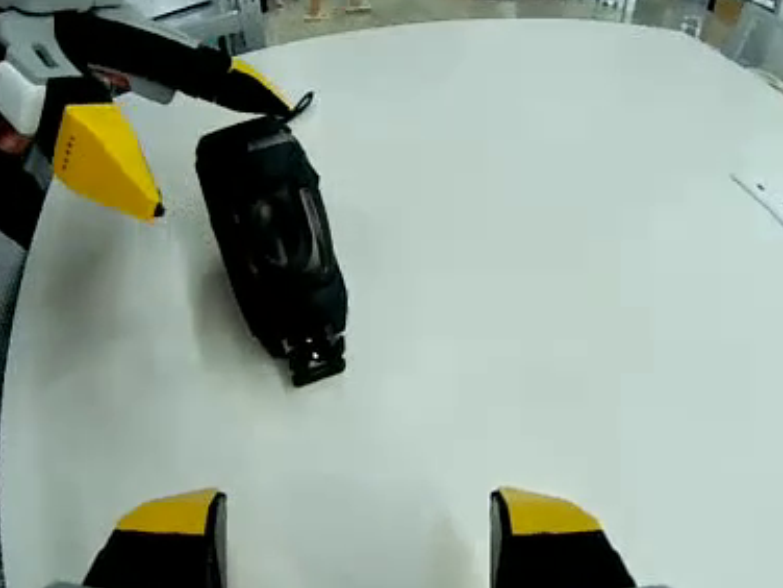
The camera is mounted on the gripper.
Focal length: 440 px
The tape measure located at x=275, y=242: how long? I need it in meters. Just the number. 0.111
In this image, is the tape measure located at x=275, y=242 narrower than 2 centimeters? No
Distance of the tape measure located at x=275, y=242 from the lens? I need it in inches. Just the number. 6.3
